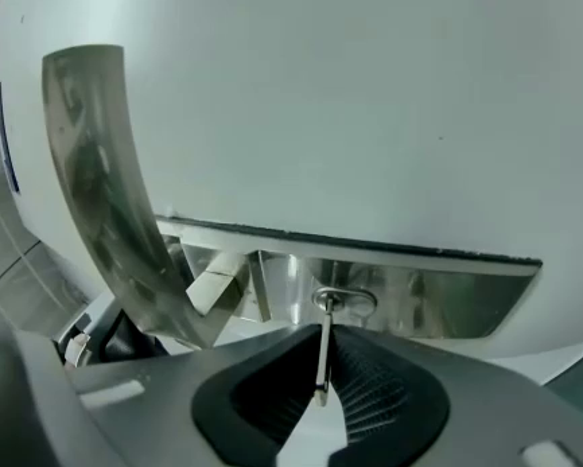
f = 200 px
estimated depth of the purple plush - purple plush not found
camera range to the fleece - not found
depth reading for the thin metal key - 95 millimeters
